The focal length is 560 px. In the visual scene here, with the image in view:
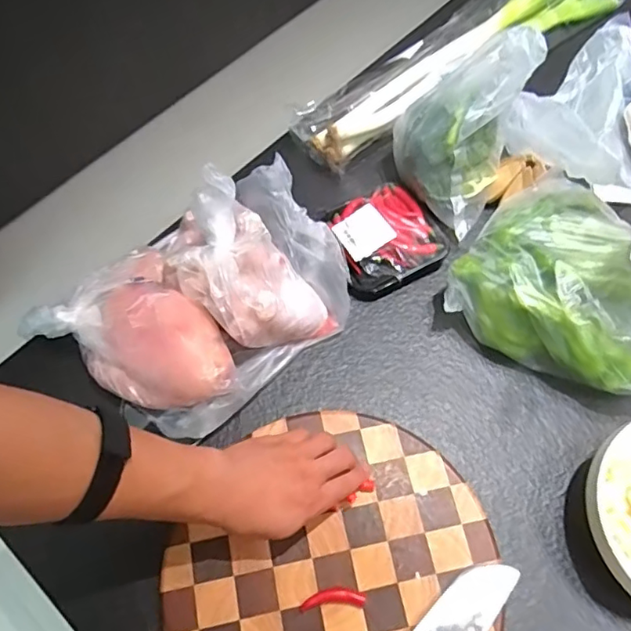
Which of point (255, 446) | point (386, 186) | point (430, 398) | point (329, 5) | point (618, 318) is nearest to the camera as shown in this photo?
point (255, 446)

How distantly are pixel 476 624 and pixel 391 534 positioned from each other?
0.352 feet

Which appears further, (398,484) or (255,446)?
(398,484)

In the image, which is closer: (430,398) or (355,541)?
(355,541)

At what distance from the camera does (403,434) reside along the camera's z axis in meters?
0.590

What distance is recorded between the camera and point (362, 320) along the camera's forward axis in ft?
2.211

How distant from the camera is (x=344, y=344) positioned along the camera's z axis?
660mm

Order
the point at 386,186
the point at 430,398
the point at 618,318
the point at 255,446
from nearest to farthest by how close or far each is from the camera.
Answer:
the point at 255,446 → the point at 618,318 → the point at 430,398 → the point at 386,186

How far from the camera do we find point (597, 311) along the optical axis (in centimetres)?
57.5

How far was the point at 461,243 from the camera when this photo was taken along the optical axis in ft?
2.313

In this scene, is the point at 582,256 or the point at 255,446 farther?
the point at 582,256

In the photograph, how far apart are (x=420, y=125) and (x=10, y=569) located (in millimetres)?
1317

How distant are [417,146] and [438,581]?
0.487 meters

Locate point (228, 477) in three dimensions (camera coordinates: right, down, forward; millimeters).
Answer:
(-70, 132, 450)

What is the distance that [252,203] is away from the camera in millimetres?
696

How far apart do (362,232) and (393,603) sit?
0.415 m

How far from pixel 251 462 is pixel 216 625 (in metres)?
0.167

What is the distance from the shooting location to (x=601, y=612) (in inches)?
20.90

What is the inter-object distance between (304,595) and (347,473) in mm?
120

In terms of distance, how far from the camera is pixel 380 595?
51.9cm

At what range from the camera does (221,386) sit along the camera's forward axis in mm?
572

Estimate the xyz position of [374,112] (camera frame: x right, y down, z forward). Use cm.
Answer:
(8.6, -29.4, 81.0)

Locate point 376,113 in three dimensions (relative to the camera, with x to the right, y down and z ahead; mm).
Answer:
(88, -293, 810)
